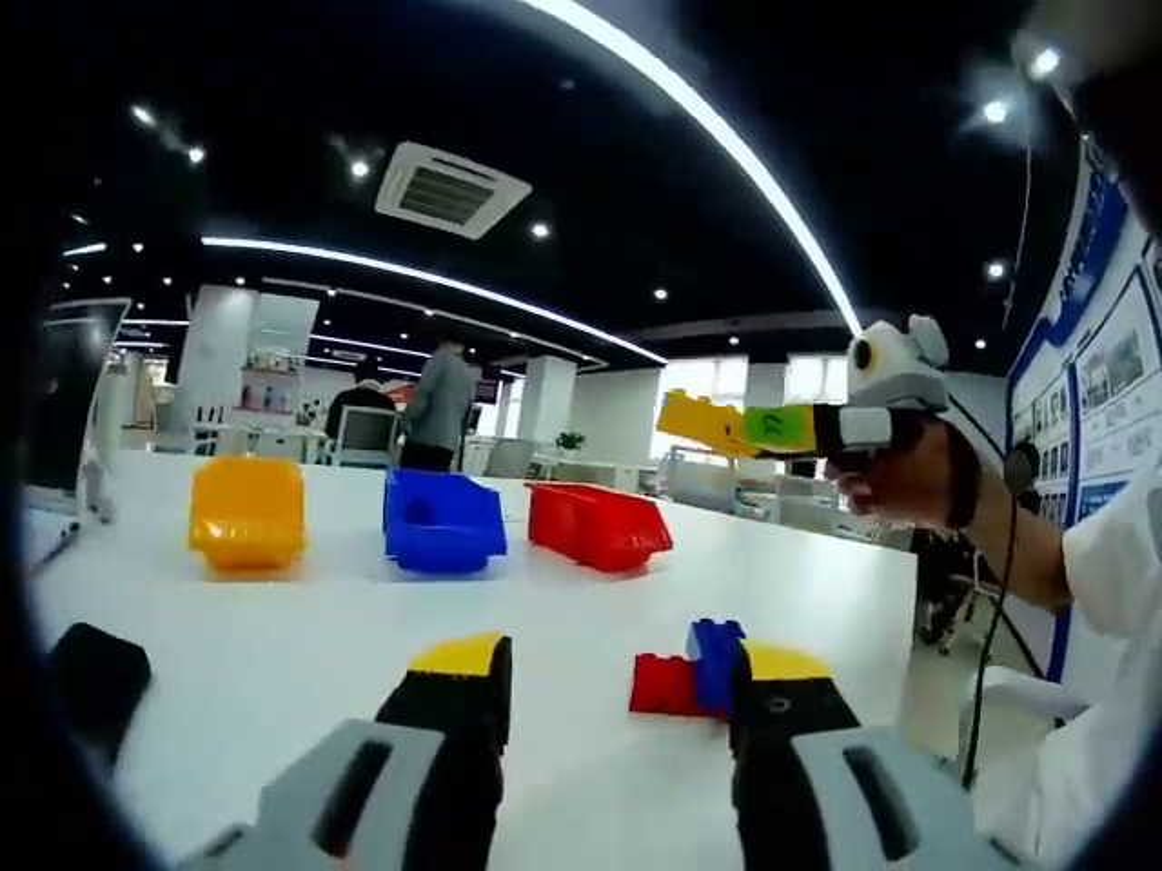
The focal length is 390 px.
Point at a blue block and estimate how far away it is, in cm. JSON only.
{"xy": [716, 643], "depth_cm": 18.6}
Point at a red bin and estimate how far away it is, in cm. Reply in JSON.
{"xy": [607, 530], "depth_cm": 41.0}
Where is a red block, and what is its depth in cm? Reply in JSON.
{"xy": [663, 679], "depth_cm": 18.3}
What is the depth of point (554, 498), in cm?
47.1
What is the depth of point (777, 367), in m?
4.749
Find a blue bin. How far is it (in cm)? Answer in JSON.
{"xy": [429, 543], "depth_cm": 31.4}
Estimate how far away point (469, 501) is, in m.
0.432
